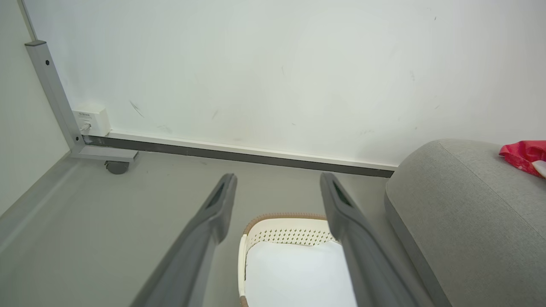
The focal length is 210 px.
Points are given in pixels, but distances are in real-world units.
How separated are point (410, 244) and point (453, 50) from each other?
0.623 m

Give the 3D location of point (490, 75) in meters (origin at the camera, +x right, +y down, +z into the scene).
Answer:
(0.762, -0.305, 0.684)

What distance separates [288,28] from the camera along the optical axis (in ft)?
1.918

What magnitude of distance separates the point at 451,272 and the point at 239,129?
72.1cm

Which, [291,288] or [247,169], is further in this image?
[247,169]

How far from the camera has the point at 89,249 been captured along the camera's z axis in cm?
49.4

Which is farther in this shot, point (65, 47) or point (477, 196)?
point (65, 47)

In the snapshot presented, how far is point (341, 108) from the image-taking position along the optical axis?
2.434 ft

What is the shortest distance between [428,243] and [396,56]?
0.556 m

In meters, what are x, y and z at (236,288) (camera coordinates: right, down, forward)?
(-0.086, 0.297, 0.482)

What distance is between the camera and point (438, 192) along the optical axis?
19.97 inches

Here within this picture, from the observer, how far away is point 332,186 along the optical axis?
9.5 centimetres

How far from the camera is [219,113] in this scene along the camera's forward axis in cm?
73.0

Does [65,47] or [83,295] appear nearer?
[83,295]

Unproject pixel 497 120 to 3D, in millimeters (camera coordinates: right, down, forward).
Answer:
(909, -171, 795)

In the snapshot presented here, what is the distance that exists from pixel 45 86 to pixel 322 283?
33.21 inches

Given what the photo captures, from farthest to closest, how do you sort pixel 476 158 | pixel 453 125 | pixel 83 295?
1. pixel 453 125
2. pixel 476 158
3. pixel 83 295

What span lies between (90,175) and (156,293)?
841 mm

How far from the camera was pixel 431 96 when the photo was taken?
0.725 meters

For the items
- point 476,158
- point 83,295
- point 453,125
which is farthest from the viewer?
point 453,125

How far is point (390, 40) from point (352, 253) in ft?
2.457

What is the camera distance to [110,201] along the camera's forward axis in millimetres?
609

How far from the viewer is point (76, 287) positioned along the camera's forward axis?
1.404ft
